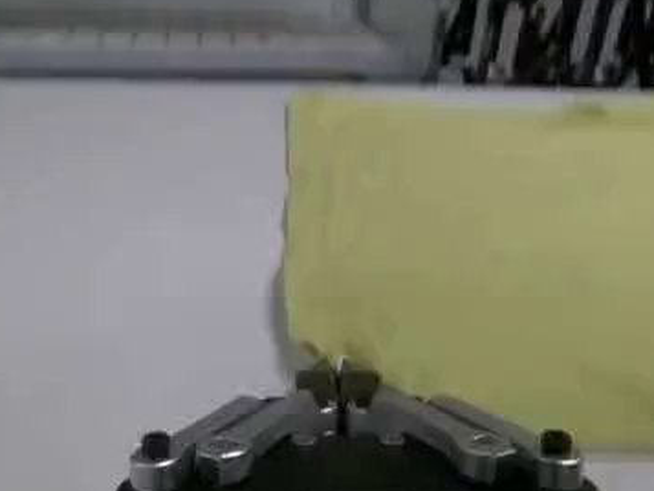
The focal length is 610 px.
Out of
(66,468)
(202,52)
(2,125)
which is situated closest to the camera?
(66,468)

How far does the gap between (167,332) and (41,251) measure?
98 mm

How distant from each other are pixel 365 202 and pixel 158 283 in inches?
5.82

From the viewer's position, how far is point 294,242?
0.326 meters

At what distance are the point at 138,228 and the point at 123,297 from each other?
0.068 meters

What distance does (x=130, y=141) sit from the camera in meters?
0.449

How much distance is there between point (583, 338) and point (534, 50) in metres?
1.004

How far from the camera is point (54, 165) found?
1.313ft

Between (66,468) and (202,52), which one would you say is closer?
(66,468)

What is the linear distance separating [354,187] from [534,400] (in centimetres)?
19.8

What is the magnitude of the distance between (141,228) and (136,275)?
0.164 feet

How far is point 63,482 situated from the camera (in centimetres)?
18.7

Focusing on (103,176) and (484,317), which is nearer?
(484,317)

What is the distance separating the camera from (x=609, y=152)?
502mm

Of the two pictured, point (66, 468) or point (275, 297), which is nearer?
point (66, 468)

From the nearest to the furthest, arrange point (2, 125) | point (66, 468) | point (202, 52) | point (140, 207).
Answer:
1. point (66, 468)
2. point (140, 207)
3. point (2, 125)
4. point (202, 52)

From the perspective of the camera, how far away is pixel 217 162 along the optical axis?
42.4 centimetres

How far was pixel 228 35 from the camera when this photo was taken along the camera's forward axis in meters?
1.086

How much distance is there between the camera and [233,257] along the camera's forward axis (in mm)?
312

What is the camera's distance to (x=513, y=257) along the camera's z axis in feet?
1.096

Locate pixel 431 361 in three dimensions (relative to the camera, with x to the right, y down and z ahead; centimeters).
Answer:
(4.3, 4.8, 25.4)

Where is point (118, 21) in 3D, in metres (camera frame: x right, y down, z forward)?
(-0.412, -0.442, 1.158)

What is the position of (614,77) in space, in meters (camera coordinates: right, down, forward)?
(0.680, -0.398, 1.449)
